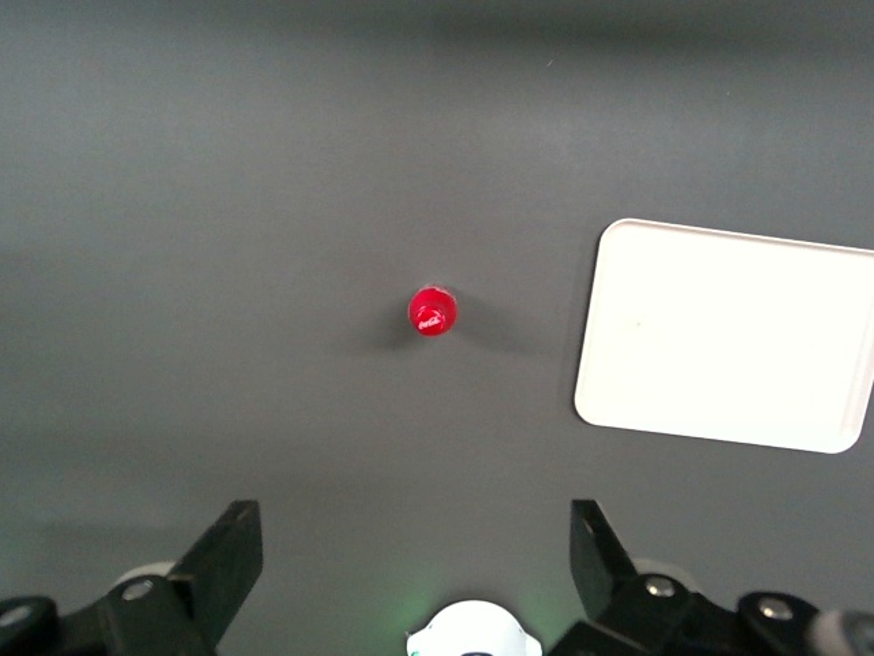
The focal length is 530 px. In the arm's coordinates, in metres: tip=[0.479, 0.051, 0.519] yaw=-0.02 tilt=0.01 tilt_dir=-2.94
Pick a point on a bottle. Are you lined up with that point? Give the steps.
Bottle: at (432, 313)
Spot straight below the gripper: (442, 318)
Error right in the image ≈ -0.005 m
Error up in the image ≈ 0.023 m
Image right, in the arm's axes = (cos(yaw), sin(yaw)) = (cos(-0.02), sin(-0.02)) = (1.000, -0.020)
Image up, in the arm's axes = (-sin(yaw), cos(yaw)) = (0.020, 1.000)
Move = error right * image right + error up * image up = -0.005 * (1.000, -0.020) + 0.023 * (0.020, 1.000) = (-0.005, 0.023) m
Target = tip + move = (0.479, 0.051) + (-0.005, 0.023) = (0.474, 0.074) m
Distance to move = sqrt((-0.005)^2 + 0.023^2) = 0.024 m
Lined up (within 0.02 m)? 0.024 >= 0.02, so no
